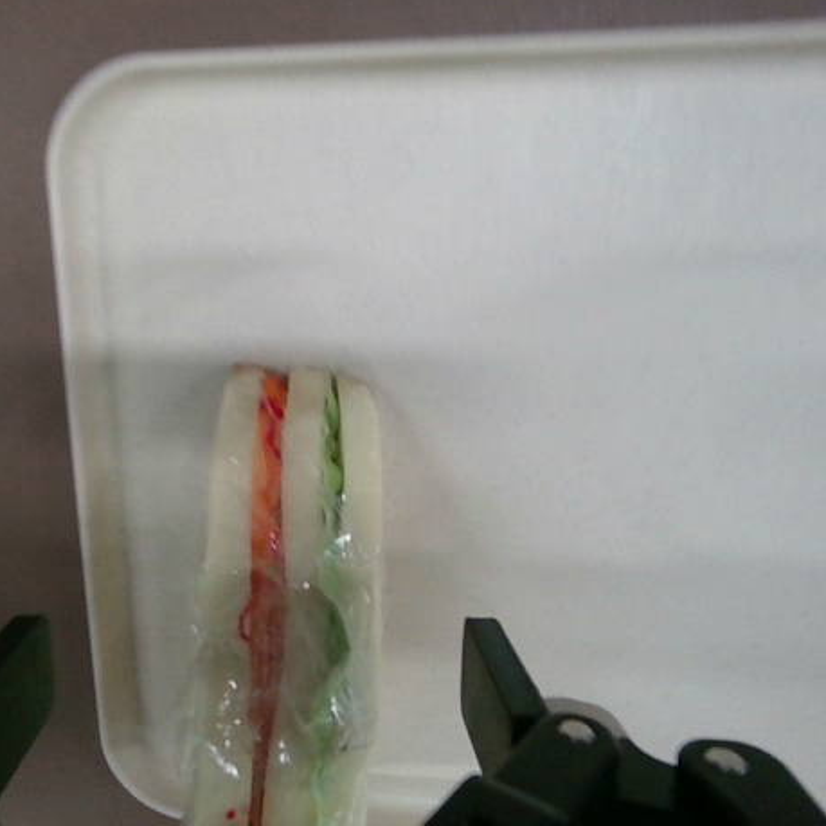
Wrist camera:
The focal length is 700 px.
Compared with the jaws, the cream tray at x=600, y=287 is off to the right.
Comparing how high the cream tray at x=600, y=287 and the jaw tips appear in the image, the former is higher.
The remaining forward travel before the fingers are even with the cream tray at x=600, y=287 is 6 cm.
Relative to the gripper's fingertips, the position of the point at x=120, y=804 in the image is lower.
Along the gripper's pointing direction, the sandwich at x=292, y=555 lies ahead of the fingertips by 3 cm.
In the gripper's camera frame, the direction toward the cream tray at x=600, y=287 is up.
